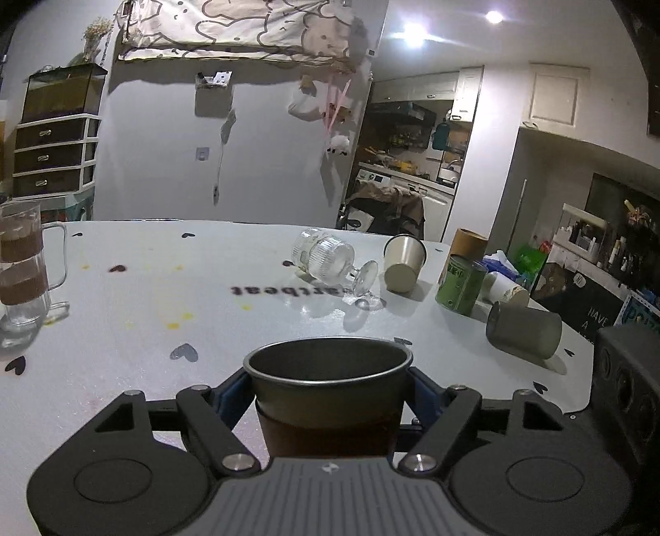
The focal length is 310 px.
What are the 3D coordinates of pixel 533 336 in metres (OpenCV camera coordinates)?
(0.310, 0.054, 0.392)

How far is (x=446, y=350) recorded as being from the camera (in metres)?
0.379

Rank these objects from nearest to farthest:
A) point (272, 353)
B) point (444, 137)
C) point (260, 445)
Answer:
point (272, 353) → point (260, 445) → point (444, 137)

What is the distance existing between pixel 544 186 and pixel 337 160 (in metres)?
1.612

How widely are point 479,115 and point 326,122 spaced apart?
1341 mm

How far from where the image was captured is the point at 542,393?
32.4 cm

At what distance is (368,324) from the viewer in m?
0.401

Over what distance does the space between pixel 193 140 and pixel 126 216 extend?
0.421 m

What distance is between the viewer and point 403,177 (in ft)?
8.633

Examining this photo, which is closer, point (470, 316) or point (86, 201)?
point (470, 316)

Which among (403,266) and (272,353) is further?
(403,266)

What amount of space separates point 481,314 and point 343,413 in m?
0.482

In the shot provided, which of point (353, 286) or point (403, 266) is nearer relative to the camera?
point (353, 286)

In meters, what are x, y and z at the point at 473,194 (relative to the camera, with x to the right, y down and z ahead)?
(0.998, -0.734, 1.870)

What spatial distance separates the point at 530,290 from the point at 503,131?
1047 mm

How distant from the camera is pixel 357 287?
1.459ft

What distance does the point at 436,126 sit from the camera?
8.867 feet

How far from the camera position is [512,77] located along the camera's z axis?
4.421ft

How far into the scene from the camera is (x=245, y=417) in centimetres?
22.7

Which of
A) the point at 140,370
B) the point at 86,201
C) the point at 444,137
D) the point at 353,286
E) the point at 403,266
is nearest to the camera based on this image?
the point at 140,370

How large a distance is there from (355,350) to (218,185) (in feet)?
3.986

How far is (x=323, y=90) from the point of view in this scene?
1.084m

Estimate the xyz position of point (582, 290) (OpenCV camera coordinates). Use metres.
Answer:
(1.386, -0.060, 1.258)
